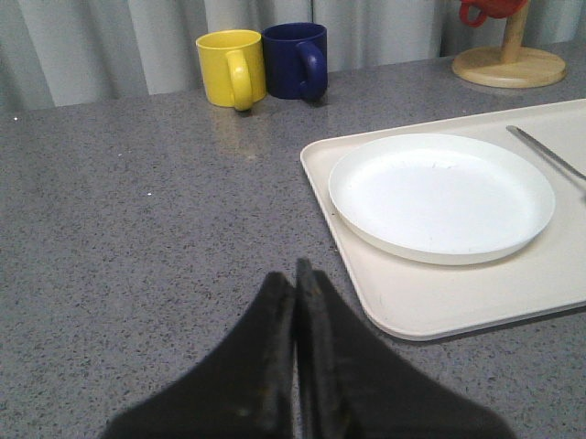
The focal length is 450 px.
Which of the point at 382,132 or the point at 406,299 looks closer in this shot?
the point at 406,299

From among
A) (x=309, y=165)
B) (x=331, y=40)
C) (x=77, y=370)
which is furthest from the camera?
(x=331, y=40)

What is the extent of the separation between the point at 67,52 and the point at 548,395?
2.202ft

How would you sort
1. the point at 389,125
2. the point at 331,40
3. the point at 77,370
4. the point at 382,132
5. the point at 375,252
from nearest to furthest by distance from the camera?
1. the point at 77,370
2. the point at 375,252
3. the point at 382,132
4. the point at 389,125
5. the point at 331,40

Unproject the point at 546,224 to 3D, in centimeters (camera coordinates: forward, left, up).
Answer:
(34.5, -19.2, -1.9)

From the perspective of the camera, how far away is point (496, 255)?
33.4cm

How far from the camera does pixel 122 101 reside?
666mm

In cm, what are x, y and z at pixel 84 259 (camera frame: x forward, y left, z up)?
(37.6, 17.4, -5.0)

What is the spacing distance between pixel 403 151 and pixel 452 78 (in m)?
0.25

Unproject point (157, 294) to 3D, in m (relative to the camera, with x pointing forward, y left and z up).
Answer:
(0.337, 0.102, -0.071)

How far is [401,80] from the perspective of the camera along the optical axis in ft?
2.16

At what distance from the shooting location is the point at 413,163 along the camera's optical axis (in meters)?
0.46

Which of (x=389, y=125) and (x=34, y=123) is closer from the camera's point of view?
(x=389, y=125)

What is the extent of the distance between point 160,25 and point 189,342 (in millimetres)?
486

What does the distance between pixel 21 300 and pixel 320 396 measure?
34.0cm

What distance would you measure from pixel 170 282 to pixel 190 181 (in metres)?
0.15

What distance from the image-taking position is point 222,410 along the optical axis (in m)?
0.06

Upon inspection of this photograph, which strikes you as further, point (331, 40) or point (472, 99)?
point (331, 40)

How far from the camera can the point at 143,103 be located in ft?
2.13

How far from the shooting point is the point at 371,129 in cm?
53.7

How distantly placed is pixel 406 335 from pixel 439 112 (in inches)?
13.97

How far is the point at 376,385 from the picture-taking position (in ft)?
0.23

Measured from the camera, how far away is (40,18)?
59.7 cm
